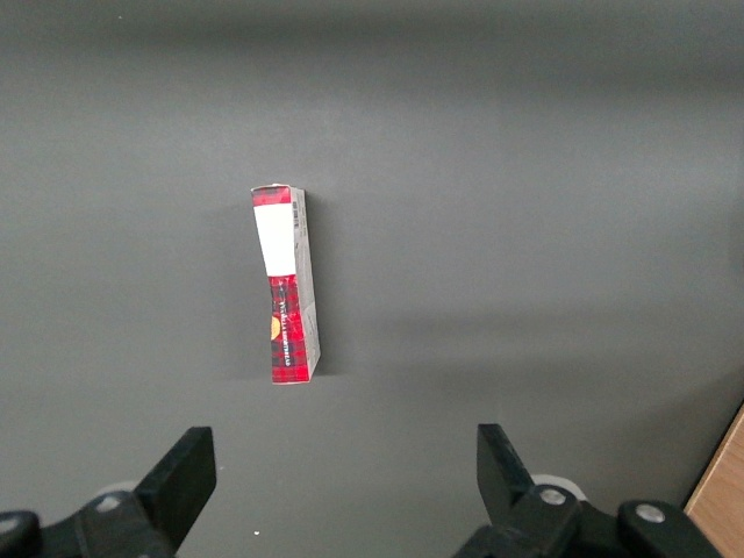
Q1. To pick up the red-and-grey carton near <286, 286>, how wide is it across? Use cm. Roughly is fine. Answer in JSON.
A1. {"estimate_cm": 5}

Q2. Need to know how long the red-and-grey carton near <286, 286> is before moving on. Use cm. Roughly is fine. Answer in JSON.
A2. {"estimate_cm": 21}

